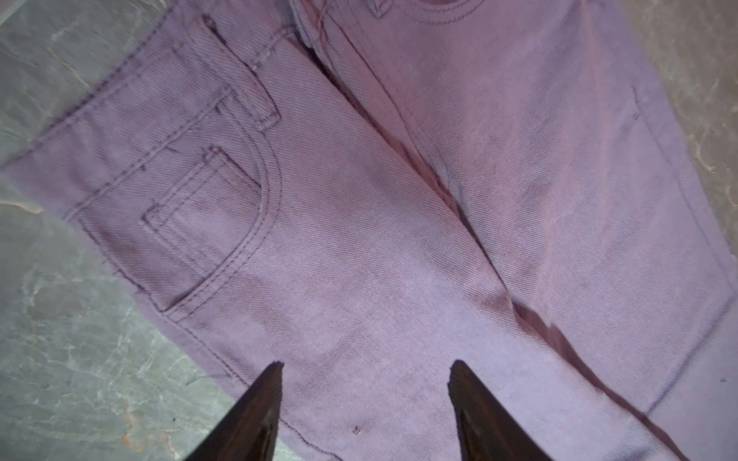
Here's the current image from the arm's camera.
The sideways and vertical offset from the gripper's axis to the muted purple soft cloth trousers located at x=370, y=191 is 0.2cm to the right and 3.4cm up.
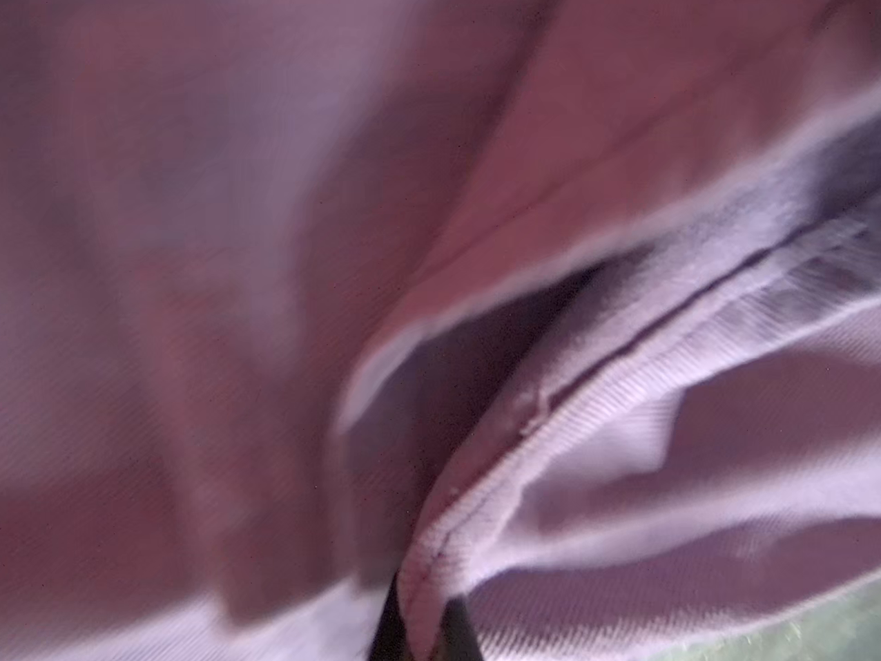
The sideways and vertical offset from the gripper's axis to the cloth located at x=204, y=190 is 3.6cm to the left and 7.2cm up.
